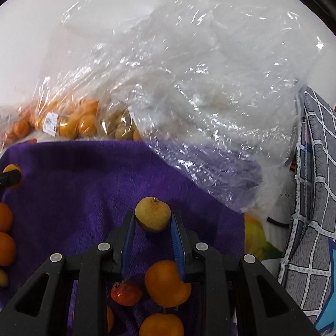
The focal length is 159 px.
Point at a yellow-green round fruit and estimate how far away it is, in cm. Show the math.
Position in the image: (153, 213)
Opposite edges: (135, 214), (171, 214)
Apparent size = 171 - 135 = 36 px
Real size ≈ 2.7 cm
Depth = focal length · real size / apparent size = 159 · 2.7 / 36 = 11.9 cm
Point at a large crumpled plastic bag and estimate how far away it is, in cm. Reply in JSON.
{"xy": [201, 109], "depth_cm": 14.2}
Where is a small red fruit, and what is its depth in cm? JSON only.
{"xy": [126, 294], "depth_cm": 8.6}
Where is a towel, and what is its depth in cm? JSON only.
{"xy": [77, 176], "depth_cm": 17.3}
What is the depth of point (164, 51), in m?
0.14
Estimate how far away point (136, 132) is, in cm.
18.1
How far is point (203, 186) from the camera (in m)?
0.12
